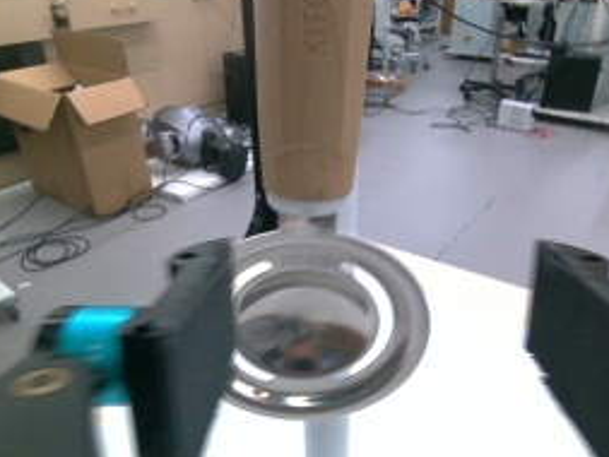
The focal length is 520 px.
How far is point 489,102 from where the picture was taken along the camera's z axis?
3713mm

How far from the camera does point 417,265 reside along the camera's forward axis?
655 millimetres

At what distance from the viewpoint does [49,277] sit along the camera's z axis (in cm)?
179.4

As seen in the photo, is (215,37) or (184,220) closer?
(184,220)

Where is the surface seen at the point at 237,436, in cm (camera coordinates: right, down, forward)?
(-5.5, 17.2, 42.6)

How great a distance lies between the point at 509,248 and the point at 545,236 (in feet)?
0.62

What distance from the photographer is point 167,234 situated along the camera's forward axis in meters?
2.04

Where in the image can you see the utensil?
(309,145)

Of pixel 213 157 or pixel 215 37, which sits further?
pixel 215 37

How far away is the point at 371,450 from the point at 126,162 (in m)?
2.01

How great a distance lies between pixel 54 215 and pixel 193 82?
125.4 cm

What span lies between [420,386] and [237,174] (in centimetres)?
206.6

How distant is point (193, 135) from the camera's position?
2481 millimetres

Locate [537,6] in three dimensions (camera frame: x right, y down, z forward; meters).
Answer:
(1.634, -1.556, 3.622)

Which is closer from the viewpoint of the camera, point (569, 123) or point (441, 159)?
point (441, 159)

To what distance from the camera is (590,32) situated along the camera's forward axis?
11.005 ft

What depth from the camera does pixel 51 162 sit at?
2205 millimetres

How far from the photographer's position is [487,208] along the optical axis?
2238 millimetres
